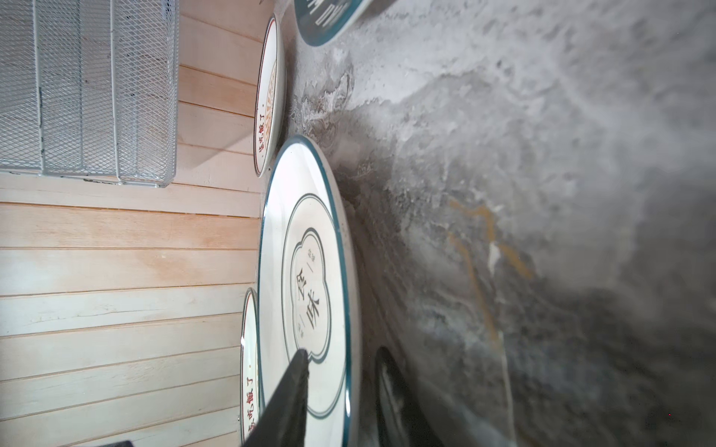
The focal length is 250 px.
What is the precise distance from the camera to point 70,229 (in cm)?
40.6

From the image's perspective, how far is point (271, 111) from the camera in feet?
1.14

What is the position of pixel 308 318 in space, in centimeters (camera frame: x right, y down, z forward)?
(-2.1, 6.1, 16.5)

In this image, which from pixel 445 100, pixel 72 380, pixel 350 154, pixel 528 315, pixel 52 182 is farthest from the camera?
pixel 72 380

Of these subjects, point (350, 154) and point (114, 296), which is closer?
point (350, 154)

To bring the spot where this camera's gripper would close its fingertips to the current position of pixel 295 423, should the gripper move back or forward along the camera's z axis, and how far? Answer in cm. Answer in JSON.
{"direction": "back", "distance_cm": 2.7}

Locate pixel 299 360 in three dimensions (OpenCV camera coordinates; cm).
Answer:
(-1.4, 4.5, 8.5)

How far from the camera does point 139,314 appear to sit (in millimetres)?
471

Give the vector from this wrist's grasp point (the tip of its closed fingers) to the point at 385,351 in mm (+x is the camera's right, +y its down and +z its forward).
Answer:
(18, -3, 1)

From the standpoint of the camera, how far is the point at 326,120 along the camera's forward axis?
0.17m

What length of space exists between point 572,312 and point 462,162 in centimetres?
4.1

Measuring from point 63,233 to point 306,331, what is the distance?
1.599 ft

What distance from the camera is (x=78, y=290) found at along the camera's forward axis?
0.43 metres

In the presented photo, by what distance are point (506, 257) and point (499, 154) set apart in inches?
0.95

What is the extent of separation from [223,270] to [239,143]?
243mm

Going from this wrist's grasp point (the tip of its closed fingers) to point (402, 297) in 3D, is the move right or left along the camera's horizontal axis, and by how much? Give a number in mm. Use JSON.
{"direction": "right", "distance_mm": 24}

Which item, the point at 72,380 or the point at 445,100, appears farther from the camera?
the point at 72,380

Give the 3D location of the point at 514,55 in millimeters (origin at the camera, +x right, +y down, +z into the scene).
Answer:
(42, -37, 61)

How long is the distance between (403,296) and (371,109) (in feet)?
0.27

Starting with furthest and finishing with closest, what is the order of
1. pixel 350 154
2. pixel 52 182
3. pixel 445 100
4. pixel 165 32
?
1. pixel 52 182
2. pixel 165 32
3. pixel 350 154
4. pixel 445 100

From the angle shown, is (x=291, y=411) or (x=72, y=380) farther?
(x=72, y=380)

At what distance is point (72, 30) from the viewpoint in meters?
0.30

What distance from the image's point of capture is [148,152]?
342 millimetres

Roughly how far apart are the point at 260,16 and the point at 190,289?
502mm

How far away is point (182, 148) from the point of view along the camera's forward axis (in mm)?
444

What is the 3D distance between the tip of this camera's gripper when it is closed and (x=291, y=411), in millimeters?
32

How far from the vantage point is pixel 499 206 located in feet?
0.20
